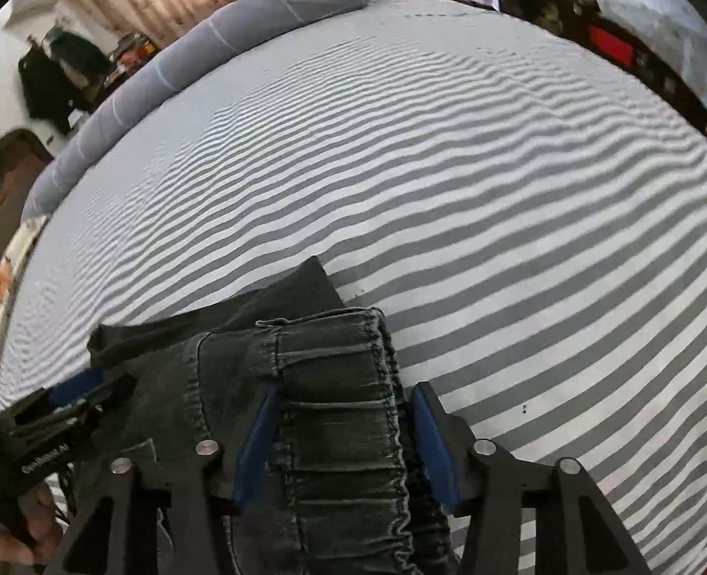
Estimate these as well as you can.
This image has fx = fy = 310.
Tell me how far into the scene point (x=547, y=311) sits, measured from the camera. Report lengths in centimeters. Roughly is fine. 13 centimeters
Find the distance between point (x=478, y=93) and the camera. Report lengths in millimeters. 227 millimeters
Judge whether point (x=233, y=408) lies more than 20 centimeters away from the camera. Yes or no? no
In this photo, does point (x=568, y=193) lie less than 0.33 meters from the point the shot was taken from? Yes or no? yes
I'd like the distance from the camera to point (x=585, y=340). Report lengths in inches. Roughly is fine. 4 inches
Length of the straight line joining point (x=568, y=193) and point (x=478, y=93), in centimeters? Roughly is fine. 14 centimeters
